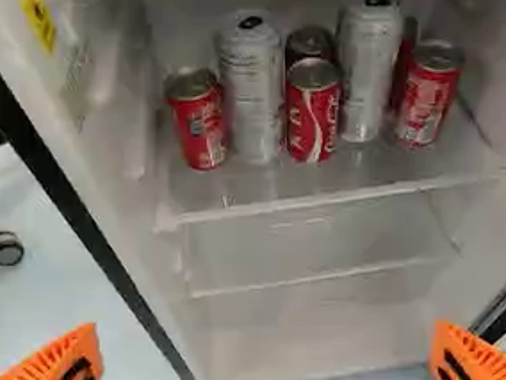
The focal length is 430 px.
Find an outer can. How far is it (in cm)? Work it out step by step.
Location: (314, 79)
Endpoints: (312, 57), (312, 161)
Size in the image = 161 − 57 = 104 px
Real size ≈ 10.9 cm
Distance from the camera = focal length × real size / size in the image = 430 × 10.9 / 104 = 45.1 cm
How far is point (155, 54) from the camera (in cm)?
56.2
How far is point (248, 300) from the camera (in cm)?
72.3
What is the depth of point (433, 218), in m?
0.65
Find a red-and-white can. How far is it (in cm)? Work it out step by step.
Location: (437, 61)
Endpoints: (405, 87), (453, 101)
Size in the image = √((453 − 405)² + (101 − 87)²) = 50 px
Real size ≈ 5.5 cm
Distance from the camera = focal length × real size / size in the image = 430 × 5.5 / 50 = 47.3 cm
